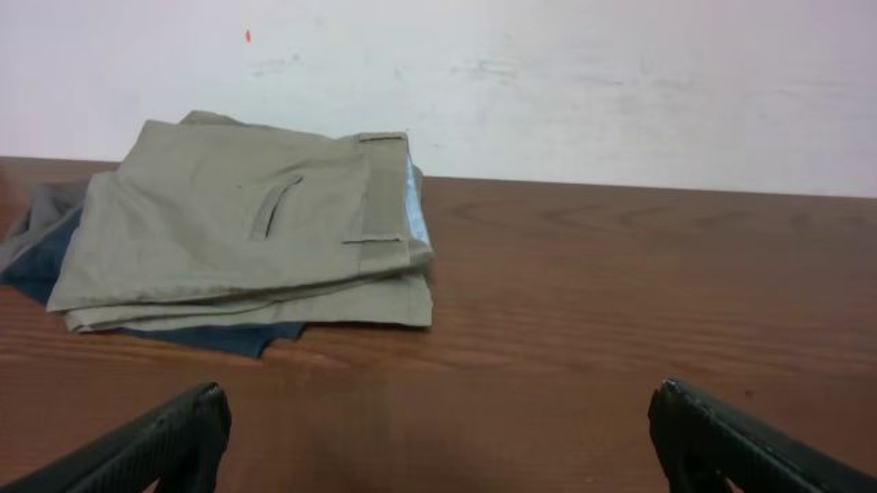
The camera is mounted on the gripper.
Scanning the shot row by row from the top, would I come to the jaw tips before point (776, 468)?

Yes.

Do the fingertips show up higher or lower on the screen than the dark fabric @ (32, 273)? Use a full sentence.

The fingertips are lower in the shot.

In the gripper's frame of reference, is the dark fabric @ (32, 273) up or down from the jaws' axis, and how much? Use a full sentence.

The gripper should go 0.105 m down.

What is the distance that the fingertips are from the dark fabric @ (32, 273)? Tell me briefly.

Distance from the fingertips to the dark fabric @ (32, 273): 0.427 m.

